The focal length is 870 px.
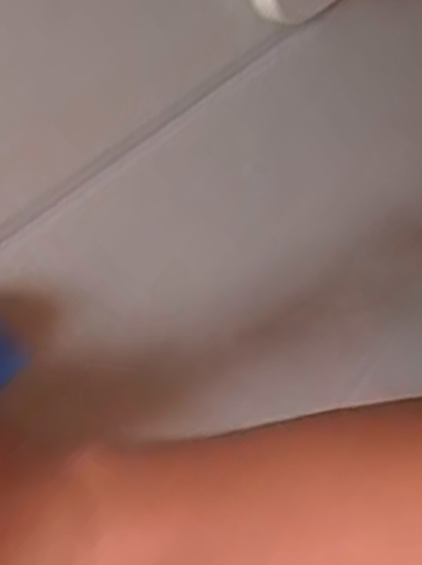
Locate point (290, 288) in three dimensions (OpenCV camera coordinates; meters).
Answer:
(0.091, 0.008, 0.990)

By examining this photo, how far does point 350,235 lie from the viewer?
0.982 metres

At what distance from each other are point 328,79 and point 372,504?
651 millimetres

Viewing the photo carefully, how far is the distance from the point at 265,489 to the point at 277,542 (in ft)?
0.065

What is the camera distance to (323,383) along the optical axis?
39.23 inches

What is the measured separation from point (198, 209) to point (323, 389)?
251mm

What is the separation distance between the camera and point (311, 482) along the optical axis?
31.2 centimetres

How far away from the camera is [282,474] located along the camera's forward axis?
31.2 cm

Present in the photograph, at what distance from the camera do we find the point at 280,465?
313 mm

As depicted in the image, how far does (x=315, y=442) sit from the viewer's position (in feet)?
1.040

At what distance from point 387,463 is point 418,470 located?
0.037ft

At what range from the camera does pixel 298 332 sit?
99.4 centimetres

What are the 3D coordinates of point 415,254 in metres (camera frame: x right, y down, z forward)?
(0.246, -0.032, 1.052)

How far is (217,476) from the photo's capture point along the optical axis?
30.9 centimetres

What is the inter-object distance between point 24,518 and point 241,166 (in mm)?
681

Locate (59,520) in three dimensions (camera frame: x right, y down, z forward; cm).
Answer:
(-5.1, 8.0, 28.7)

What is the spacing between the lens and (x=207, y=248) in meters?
0.967
